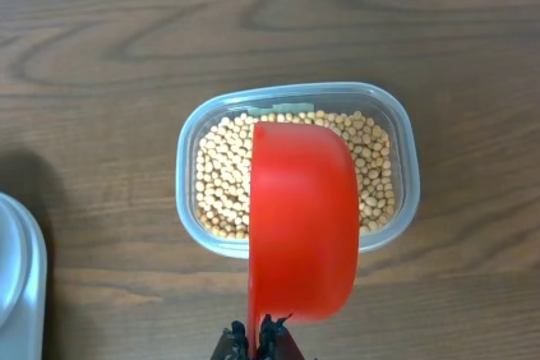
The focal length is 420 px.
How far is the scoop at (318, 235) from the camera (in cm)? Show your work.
Actual size ≈ 2.7 cm
Edges: (250, 235), (357, 236)
Size in the image = √((357 − 250)² + (236 − 235)²) = 107 px
Depth = focal length × actual size ÷ size in the image = 420 × 2.7 ÷ 107 = 10.6 cm
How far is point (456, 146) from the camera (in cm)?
34.3
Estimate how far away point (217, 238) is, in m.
0.27
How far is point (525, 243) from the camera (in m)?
0.31
